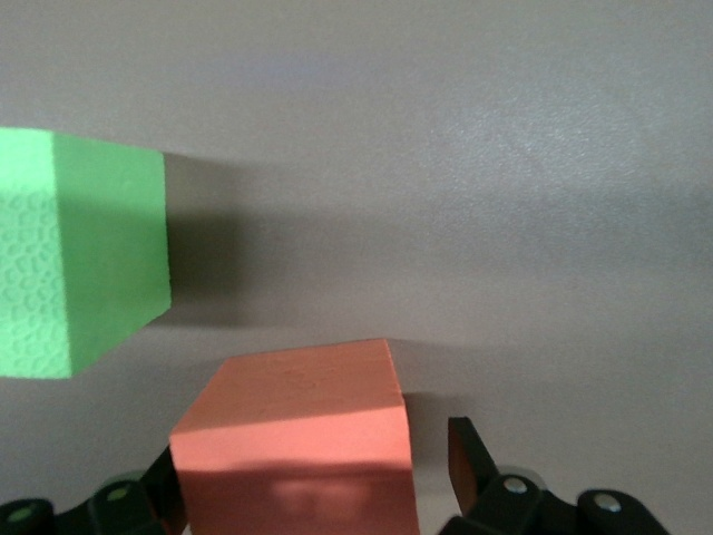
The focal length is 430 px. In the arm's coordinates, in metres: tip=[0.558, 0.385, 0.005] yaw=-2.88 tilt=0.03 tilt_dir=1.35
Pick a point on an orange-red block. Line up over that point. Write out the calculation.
Orange-red block: at (296, 429)
Where the gripper would land: (330, 426)
Offset right in the image ≈ -0.004 m
Offset up in the image ≈ 0.027 m
Image right, in the arm's axes = (cos(yaw), sin(yaw)) = (cos(-2.88), sin(-2.88)) = (-0.966, -0.259)
Image up, in the arm's axes = (-sin(yaw), cos(yaw)) = (0.259, -0.966)
Move = offset right × image right + offset up × image up = -0.004 × (-0.966, -0.259) + 0.027 × (0.259, -0.966) = (0.011, -0.025) m
New position = tip + move = (0.558, 0.385) + (0.011, -0.025) = (0.569, 0.360) m
Length of the move = √(0.011² + (-0.025)²) = 0.027 m
Lined up to begin with (within 0.02 m)? 0.027 ≥ 0.02, so no
